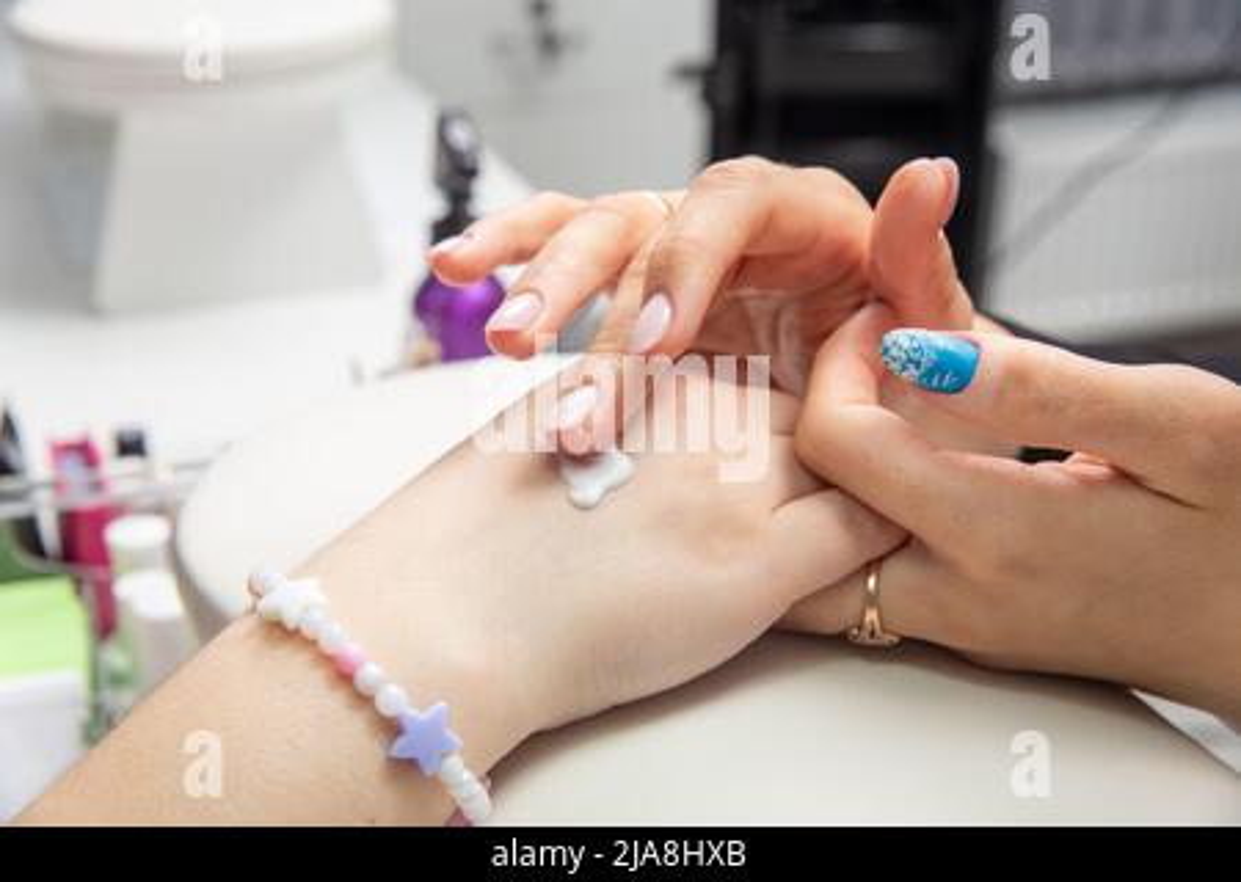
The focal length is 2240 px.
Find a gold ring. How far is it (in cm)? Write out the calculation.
Pixel: (872, 613)
Endpoints: (872, 560), (872, 643)
Size in pixels = 643 − 560 = 83 px
Real size ≈ 1.7 cm
Distance = focal length × real size ÷ size in pixels = 2240 × 1.7 ÷ 83 = 45.9 cm
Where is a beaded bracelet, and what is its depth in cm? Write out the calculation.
Pixel: (376, 687)
Endpoints: (260, 571), (489, 814)
Size in pixels = √((489 − 260)² + (814 − 571)²) = 334 px
Real size ≈ 6.1 cm
Distance = focal length × real size ÷ size in pixels = 2240 × 6.1 ÷ 334 = 40.9 cm
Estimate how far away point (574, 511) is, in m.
0.44
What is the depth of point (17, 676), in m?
0.62
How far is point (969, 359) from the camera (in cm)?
41.8
